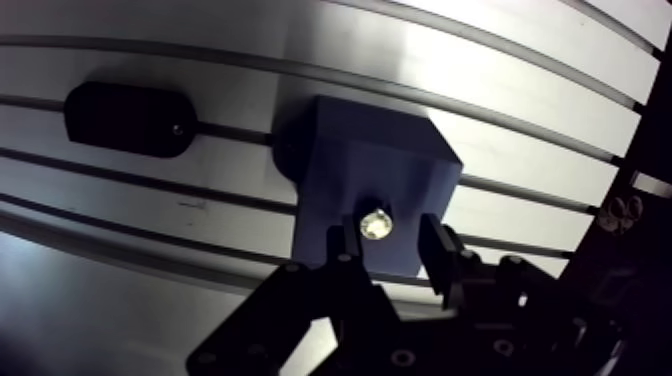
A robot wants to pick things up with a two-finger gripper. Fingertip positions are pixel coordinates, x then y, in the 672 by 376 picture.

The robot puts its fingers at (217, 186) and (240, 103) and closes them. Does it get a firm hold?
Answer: No

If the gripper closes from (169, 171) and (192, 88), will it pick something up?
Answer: No

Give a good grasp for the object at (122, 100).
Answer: [[121, 156], [134, 72]]

